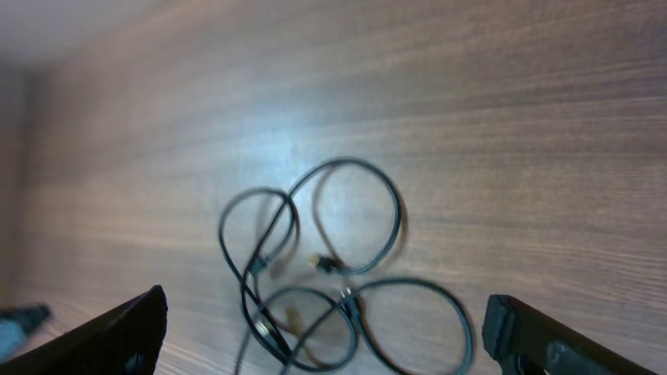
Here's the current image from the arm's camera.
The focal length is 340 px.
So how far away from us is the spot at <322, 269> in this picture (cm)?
35.6 cm
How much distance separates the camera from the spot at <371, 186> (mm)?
340 mm
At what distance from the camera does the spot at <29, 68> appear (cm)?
77.4 cm
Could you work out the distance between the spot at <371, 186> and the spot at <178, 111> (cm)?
33.3 cm
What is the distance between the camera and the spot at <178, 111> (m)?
0.503 m
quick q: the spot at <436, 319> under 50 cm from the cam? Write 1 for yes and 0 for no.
1
